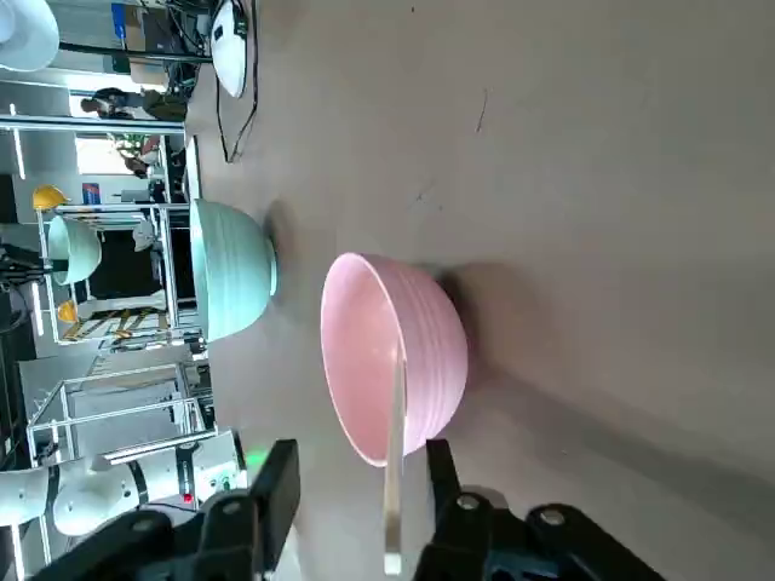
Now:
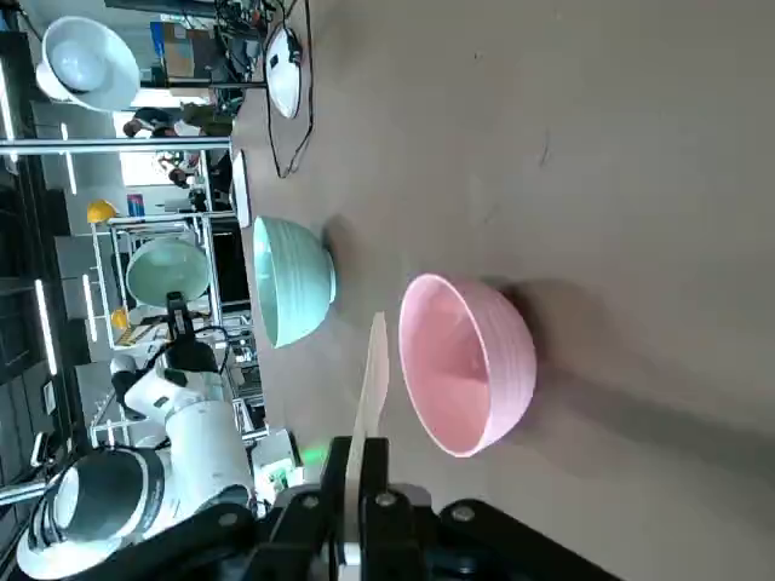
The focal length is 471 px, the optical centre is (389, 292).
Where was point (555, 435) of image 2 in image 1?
[486, 440]
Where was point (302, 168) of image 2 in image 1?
[247, 151]
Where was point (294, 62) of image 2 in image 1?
[240, 34]
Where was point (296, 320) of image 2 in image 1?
[229, 313]
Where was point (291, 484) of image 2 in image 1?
[234, 489]
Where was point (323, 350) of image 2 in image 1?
[266, 346]
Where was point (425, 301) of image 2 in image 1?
[345, 285]
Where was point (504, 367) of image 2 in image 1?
[425, 359]
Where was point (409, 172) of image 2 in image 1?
[347, 148]
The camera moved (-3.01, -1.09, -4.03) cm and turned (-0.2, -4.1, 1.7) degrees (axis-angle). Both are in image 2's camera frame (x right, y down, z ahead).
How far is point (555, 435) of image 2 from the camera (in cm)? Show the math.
Match in image 1: (486, 440)
Lens distortion: small
Without the rotation = (486, 440) rotated by (0.2, 4.1, -1.7) degrees = (526, 437)
Disparity in x = 526 − 555 = -29 px
Pixels from centre = 526 − 389 = 137 px
Depth = (focal length × move right − pixels from centre × move ahead) / disparity = (471 × (-3.01) − 137 × (-4.03)) / (-29) = (-1417.71 − (-552.11)) / (-29) = -865.6 / (-29) = 29.8 cm
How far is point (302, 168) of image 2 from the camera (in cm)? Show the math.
Match in image 1: (247, 151)
Lens distortion: small
Without the rotation = (247, 151) rotated by (0.2, 4.1, -1.7) degrees = (279, 156)
Disparity in x = 279 − 302 = -23 px
Pixels from centre = 279 − 389 = -110 px
Depth = (focal length × move right − pixels from centre × move ahead) / disparity = (471 × (-3.01) − (-110) × (-4.03)) / (-23) = (-1417.71 − 443.3) / (-23) = -1861.01 / (-23) = 80.9 cm
